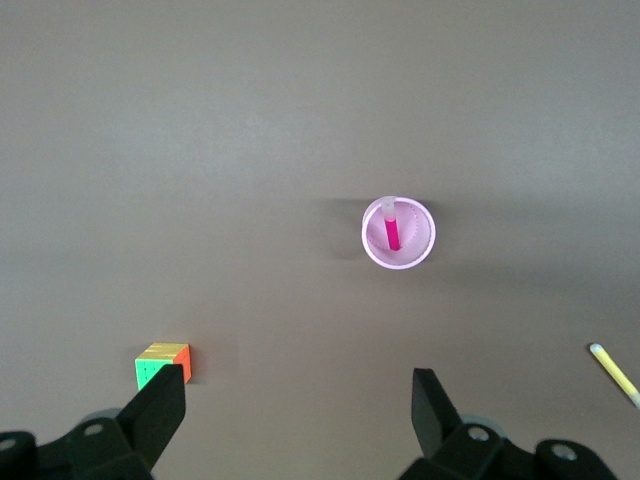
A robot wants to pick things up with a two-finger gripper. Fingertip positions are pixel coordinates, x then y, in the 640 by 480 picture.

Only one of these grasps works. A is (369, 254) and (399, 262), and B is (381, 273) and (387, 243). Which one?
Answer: B

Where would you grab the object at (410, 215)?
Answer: [[354, 258], [384, 237]]

